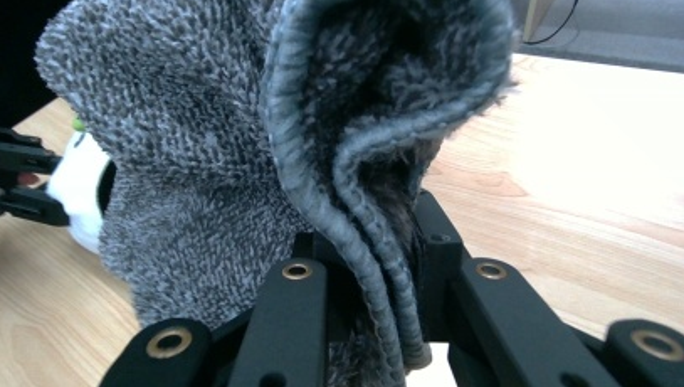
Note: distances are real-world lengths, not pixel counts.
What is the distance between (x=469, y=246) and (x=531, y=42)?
59.33 inches

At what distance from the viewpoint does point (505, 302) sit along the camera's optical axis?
0.063m

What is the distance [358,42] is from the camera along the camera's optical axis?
6.3cm

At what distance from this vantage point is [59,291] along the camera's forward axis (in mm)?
310

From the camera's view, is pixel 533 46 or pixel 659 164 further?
pixel 533 46

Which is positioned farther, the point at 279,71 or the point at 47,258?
the point at 47,258

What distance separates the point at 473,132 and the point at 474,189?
67 mm

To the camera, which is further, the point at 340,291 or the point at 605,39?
the point at 605,39

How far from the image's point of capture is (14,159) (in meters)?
0.292

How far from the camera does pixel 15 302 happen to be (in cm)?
31.2

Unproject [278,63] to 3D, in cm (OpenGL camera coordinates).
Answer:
(-1.1, 2.2, -6.0)

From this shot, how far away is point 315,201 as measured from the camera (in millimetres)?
67

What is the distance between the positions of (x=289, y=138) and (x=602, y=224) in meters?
0.270

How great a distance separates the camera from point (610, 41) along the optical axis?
4.518 ft

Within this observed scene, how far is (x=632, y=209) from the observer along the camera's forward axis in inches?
10.05

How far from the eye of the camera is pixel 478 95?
0.202 feet

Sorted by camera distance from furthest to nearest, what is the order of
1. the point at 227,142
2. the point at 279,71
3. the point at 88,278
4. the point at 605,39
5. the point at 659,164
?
the point at 605,39 > the point at 88,278 > the point at 659,164 > the point at 227,142 > the point at 279,71

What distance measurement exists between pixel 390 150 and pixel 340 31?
0.93 inches

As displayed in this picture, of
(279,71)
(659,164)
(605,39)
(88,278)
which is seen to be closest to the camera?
(279,71)

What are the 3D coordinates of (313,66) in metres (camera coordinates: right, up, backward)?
(-0.005, 0.022, -0.063)

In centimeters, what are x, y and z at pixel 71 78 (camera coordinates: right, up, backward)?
(-6.5, 2.8, -8.7)

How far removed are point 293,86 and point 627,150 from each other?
12.82 inches

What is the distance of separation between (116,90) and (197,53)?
0.026 metres
